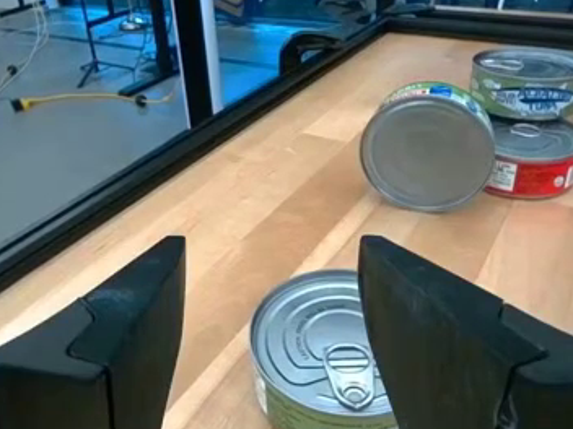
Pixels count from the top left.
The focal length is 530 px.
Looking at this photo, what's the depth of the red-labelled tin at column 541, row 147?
36.8 cm from the camera.
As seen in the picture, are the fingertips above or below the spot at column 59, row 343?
In the picture, the fingertips are above the spot at column 59, row 343.
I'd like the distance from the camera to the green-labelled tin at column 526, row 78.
About 39.2 cm.
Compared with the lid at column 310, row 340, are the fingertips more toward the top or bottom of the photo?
The fingertips are closer to the top edge than the lid at column 310, row 340.
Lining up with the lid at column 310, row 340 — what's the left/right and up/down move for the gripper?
Move the gripper 2.6 cm to the right and 9.9 cm down.
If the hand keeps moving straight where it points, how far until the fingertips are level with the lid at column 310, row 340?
9.9 cm more.
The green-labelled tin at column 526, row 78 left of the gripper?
no
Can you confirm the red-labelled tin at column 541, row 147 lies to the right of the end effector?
yes
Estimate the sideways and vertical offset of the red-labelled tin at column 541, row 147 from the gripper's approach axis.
To center the red-labelled tin at column 541, row 147 on the tool axis, the gripper moves 20.9 cm to the right and 5.7 cm down.
